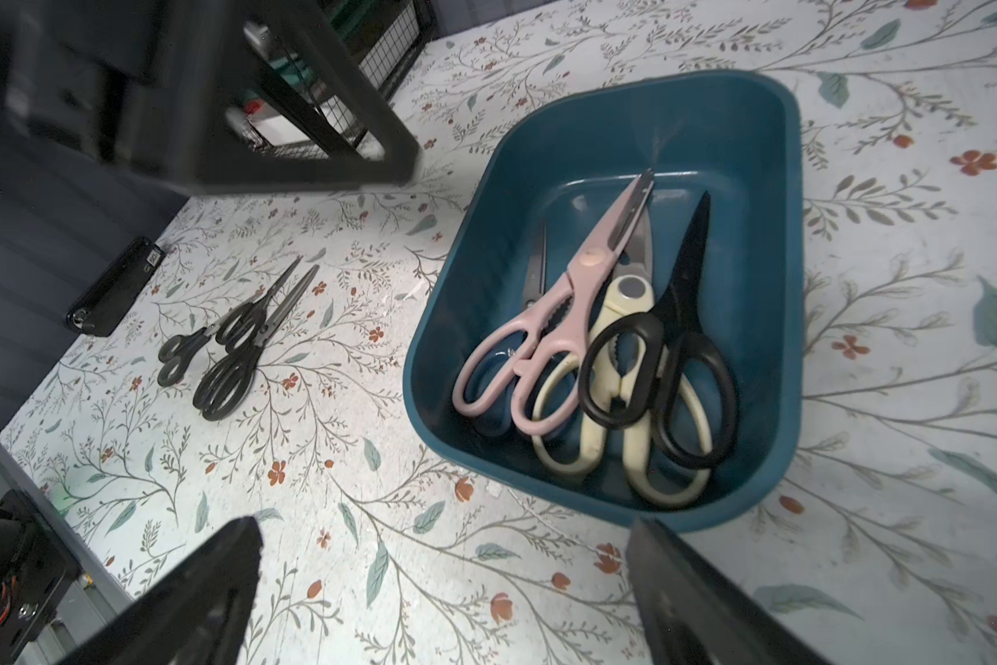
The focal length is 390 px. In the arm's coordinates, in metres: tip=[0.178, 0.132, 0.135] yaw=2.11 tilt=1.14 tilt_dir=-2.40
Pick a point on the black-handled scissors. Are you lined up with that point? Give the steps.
Black-handled scissors: at (667, 328)
Going straight down, the gripper lands at: (559, 584)
Gap right in the image ≈ 0.080 m
Gap up in the image ≈ 0.106 m
Image right, in the arm's axes = (cos(yaw), sin(yaw)) = (cos(2.11), sin(2.11)) = (-0.513, 0.858)
Image up, in the arm's axes = (-sin(yaw), cos(yaw)) = (-0.858, -0.513)
Move = gap right × image right + gap up × image up = 0.080 × (-0.513, 0.858) + 0.106 × (-0.858, -0.513) = (-0.132, 0.014) m
Target = tip + move = (0.178, 0.132) + (-0.132, 0.014) = (0.046, 0.146) m
Distance to move = √((-0.132)² + 0.014²) = 0.133 m
Lined up (within 0.02 m)? 0.133 ≥ 0.02, so no
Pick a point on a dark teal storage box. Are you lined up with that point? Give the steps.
Dark teal storage box: at (710, 127)
Going straight down, the gripper lands at: (559, 584)
Gap right in the image ≈ 0.140 m
Gap up in the image ≈ 0.223 m
Image right, in the arm's axes = (cos(yaw), sin(yaw)) = (cos(2.11), sin(2.11)) = (-0.513, 0.858)
Image up, in the arm's axes = (-sin(yaw), cos(yaw)) = (-0.858, -0.513)
Move = gap right × image right + gap up × image up = 0.140 × (-0.513, 0.858) + 0.223 × (-0.858, -0.513) = (-0.263, 0.006) m
Target = tip + move = (0.178, 0.132) + (-0.263, 0.006) = (-0.085, 0.138) m
Distance to move = √((-0.263)² + 0.006²) = 0.263 m
Lined up (within 0.02 m)? 0.263 ≥ 0.02, so no
